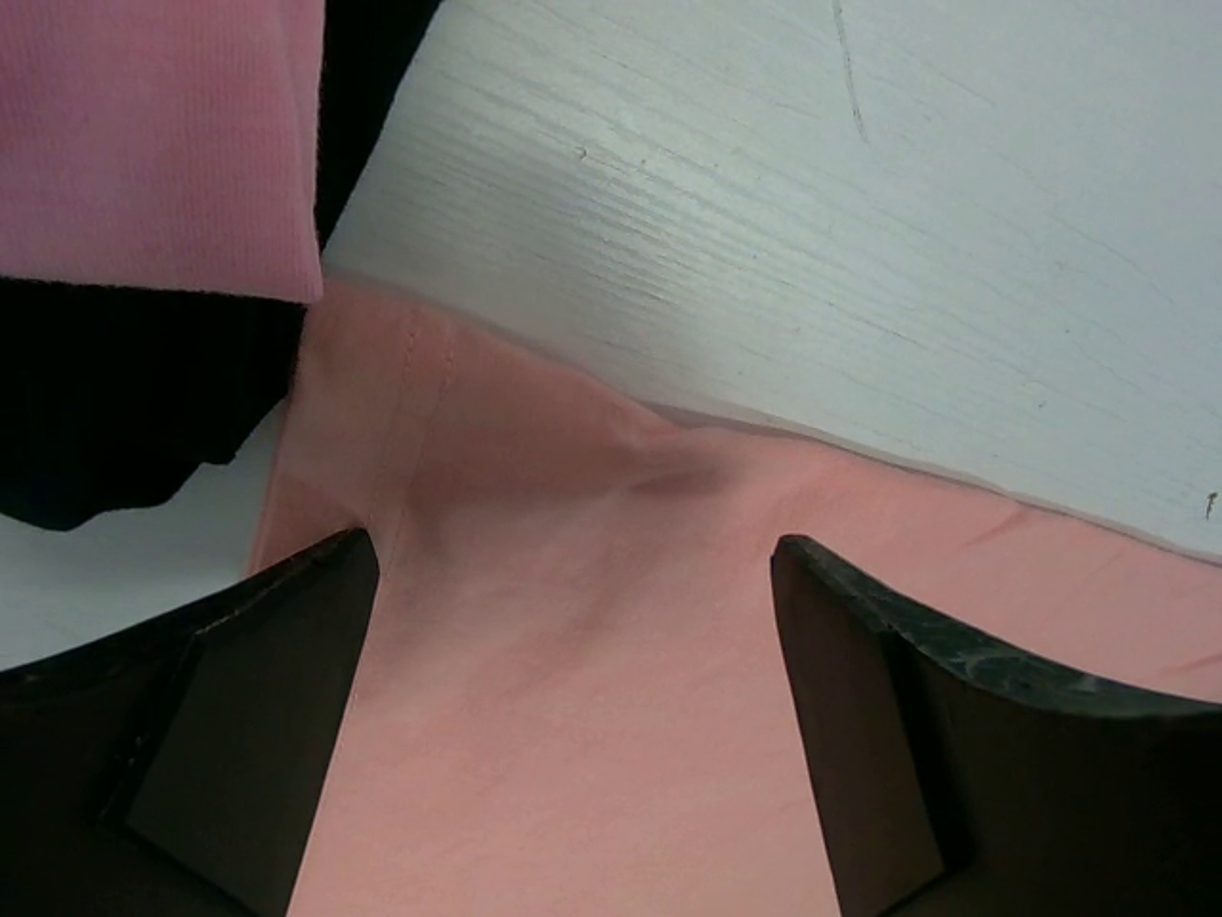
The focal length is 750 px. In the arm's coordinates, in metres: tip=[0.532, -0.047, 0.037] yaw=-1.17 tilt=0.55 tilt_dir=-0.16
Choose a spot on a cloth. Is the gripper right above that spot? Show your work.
Cloth: pixel (569, 740)
Spot straight below the gripper: (552, 518)
Gap right in the picture ≈ 0.003 m
Gap up in the picture ≈ -0.067 m
Picture right, in the arm's axes = (cos(yaw), sin(yaw)) = (cos(-1.17), sin(-1.17)) = (0.390, -0.921)
Picture up, in the arm's axes = (-sin(yaw), cos(yaw)) = (0.921, 0.390)
Move = gap right * picture right + gap up * picture up = 0.003 * (0.390, -0.921) + (-0.067) * (0.921, 0.390) = (-0.061, -0.029) m
New position = tip + move = (0.532, -0.047) + (-0.061, -0.029) = (0.471, -0.076) m
Length of the move = sqrt((-0.061)^2 + (-0.029)^2) = 0.068 m
Lined up (within 0.02 m)? 0.068 >= 0.02, so no
